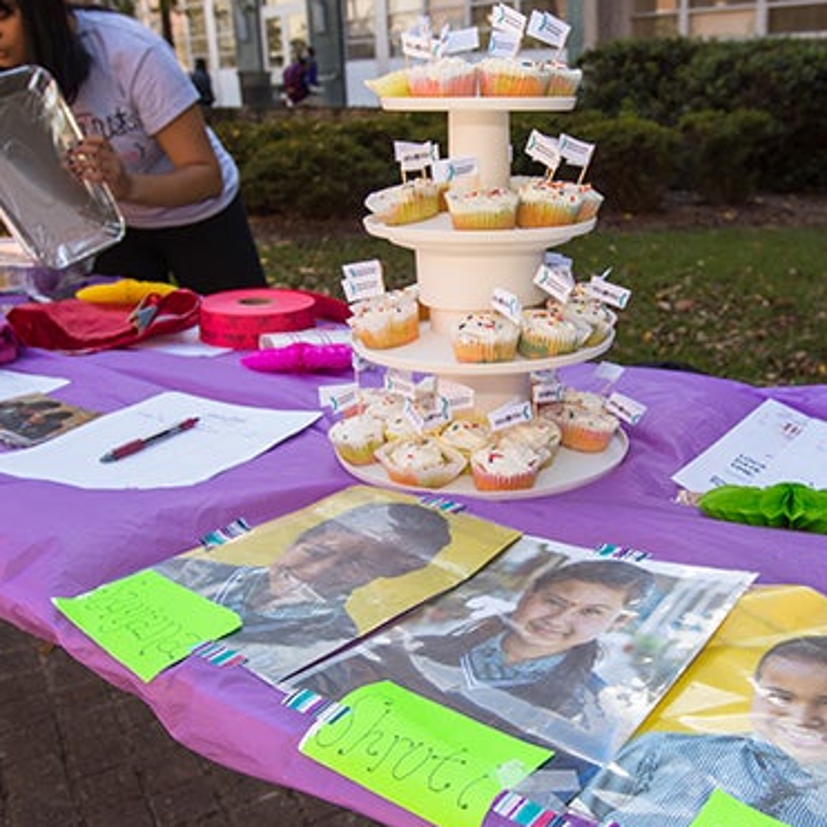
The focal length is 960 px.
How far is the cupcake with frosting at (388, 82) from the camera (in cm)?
132.6
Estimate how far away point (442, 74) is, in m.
1.249
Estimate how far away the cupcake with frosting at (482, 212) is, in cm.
127.5
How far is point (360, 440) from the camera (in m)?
1.397
